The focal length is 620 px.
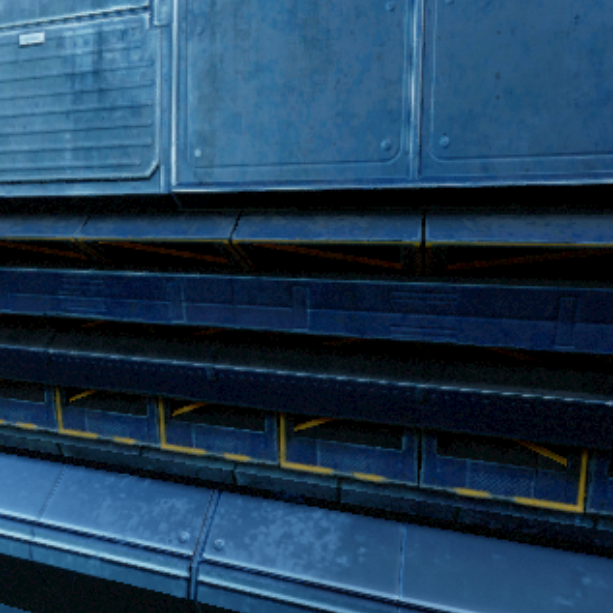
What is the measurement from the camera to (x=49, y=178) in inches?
71.2

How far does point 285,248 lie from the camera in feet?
5.80

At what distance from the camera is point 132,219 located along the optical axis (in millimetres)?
1828

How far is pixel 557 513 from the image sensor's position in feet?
7.68

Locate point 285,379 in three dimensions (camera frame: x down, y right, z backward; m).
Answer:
(0.24, -0.09, -2.10)

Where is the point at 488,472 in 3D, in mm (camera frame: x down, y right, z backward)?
(552, 578, -2277)

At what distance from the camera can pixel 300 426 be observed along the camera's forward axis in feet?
7.87

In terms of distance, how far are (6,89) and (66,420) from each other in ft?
4.70

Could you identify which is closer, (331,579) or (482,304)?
(482,304)

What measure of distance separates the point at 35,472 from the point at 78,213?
1.50 metres

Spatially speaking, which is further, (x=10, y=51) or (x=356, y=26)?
(x=10, y=51)

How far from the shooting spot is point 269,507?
2587 mm

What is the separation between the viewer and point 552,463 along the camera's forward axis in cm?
225

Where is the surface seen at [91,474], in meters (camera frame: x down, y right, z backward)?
(0.77, -1.00, -2.74)

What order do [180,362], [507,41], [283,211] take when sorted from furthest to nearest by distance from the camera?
[180,362]
[283,211]
[507,41]

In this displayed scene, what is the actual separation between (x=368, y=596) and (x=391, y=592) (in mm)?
82

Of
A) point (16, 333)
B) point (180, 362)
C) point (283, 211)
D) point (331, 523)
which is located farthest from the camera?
point (331, 523)

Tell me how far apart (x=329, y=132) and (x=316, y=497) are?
1500 millimetres

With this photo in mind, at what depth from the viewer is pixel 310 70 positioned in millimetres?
1634

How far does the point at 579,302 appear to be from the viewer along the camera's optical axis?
1756mm

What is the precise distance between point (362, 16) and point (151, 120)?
0.63 metres

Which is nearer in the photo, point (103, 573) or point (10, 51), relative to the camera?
point (10, 51)

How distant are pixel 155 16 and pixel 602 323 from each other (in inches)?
57.4
